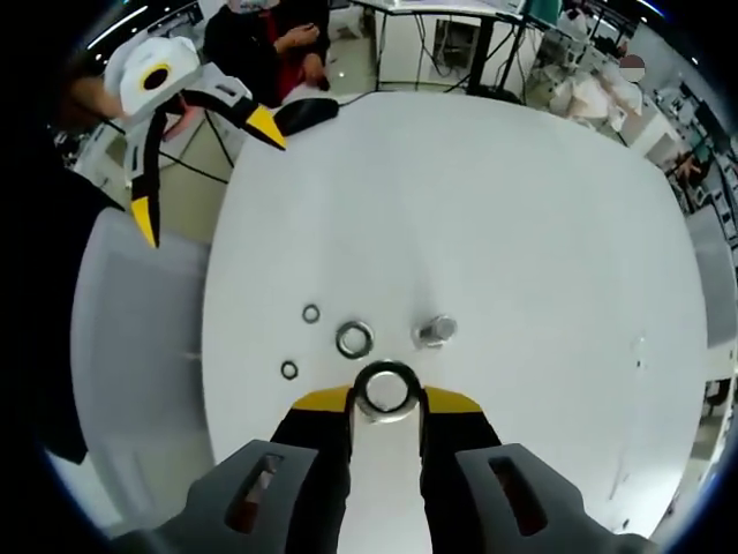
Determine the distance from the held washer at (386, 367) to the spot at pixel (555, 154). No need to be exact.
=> 41 centimetres
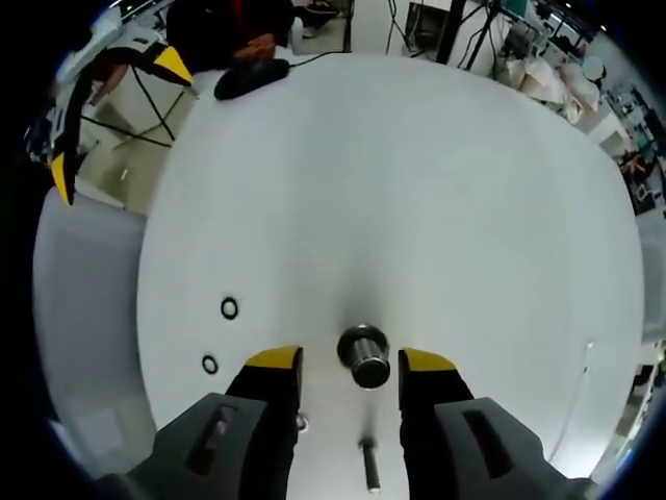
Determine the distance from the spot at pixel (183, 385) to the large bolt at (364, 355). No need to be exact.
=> 20 centimetres
